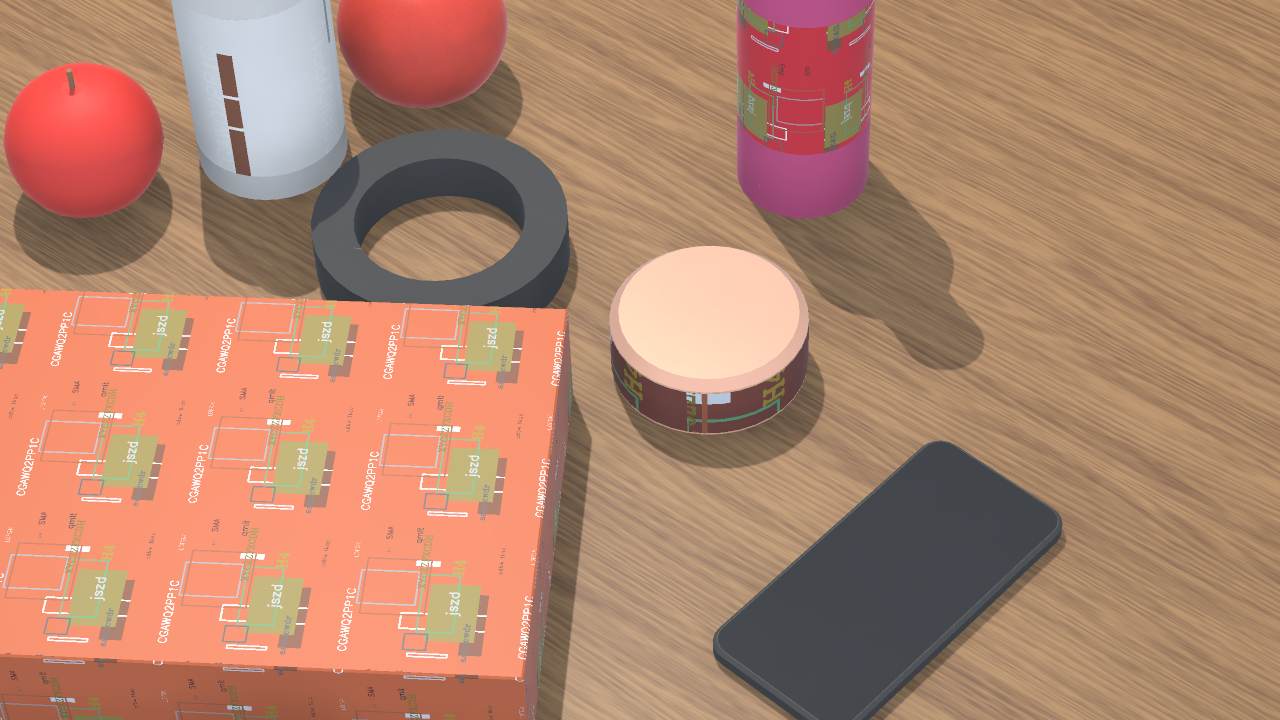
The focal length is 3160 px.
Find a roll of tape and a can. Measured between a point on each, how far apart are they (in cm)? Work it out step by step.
Roll of tape: pixel (437, 175), depth ~ 143.0 cm
Can: pixel (709, 339), depth ~ 133.0 cm
Offset in the image plane ~ 14.2 cm
Depth offset = 143.0 - 133.0 = 10.0 cm
Distance = sqrt(offset in the image plane**2 + depth offset**2) = sqrt(14.2**2 + 10.0**2) = 17.4 cm
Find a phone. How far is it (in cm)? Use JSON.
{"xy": [887, 586], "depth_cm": 127.4}
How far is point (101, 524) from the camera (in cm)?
124.6
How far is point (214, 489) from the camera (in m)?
1.26
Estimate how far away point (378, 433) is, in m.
1.27
